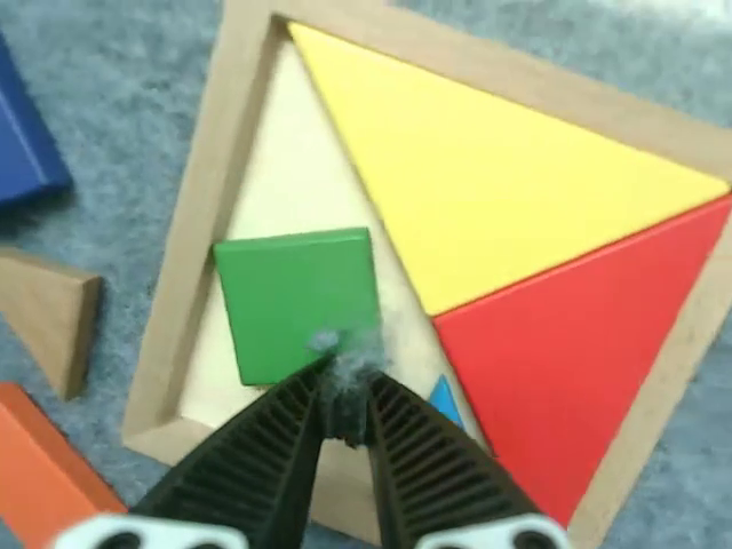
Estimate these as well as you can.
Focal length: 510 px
Q: Hit the red triangle near (553,353) sideways toward the farthest side edge of the frame. Which way is that, left or right?
A: right B: left
A: B
Q: If air were blown at the yellow triangle near (492,191) from the photo's middle outward, which way would the yellow triangle near (492,191) be pushed, right or left?
A: right B: left
A: A
Q: Would a rightward swipe starting at the green square, as seen by the camera, head toward the small blue triangle near (440,394)?
A: no B: yes
A: B
Q: Would a gripper entering from the right border of the photo reach the yellow triangle near (492,191) sooner than one entering from the left border?
A: yes B: no
A: A
Q: Slicing the image top to bottom at a point between the green square and the small blue triangle near (440,394), would the small blue triangle near (440,394) be in the left or right half?
A: left B: right
A: B
